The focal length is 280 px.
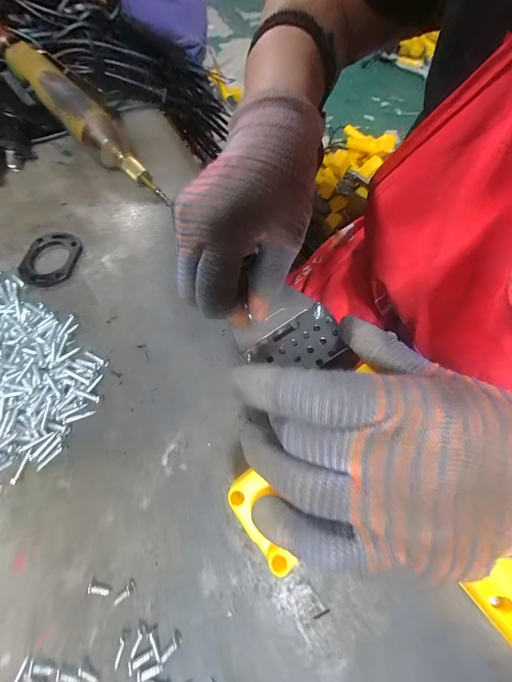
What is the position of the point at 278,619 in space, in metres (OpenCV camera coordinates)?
(0.011, 0.155, 0.169)

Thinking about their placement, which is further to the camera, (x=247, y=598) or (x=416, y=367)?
(x=247, y=598)

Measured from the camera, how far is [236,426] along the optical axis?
20.3 cm

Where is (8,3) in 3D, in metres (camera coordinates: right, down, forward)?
(-0.268, -0.365, 0.268)

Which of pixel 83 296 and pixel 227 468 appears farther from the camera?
pixel 83 296

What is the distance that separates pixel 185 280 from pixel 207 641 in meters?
0.203

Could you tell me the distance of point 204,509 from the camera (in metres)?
0.188

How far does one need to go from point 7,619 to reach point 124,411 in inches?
4.97

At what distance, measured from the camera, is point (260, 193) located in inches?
5.47

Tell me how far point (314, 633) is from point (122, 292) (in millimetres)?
267

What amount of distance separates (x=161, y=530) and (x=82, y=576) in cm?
5.1

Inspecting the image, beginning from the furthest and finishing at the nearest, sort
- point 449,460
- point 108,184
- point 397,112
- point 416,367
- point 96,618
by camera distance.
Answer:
point 397,112 > point 108,184 > point 96,618 > point 416,367 > point 449,460

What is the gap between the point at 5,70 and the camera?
0.248 meters

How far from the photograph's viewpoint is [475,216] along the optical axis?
14.7cm

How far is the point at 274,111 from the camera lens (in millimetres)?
153

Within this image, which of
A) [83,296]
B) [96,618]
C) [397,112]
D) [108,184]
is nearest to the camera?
[96,618]

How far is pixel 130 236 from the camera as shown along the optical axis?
0.867ft

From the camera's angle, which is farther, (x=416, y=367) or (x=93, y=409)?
(x=93, y=409)

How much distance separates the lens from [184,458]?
19.7cm

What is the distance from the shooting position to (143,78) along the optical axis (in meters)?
0.317

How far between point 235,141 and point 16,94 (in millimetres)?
279

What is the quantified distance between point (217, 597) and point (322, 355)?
0.155m

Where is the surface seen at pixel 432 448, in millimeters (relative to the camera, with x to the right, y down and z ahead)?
(62, 37, 105)
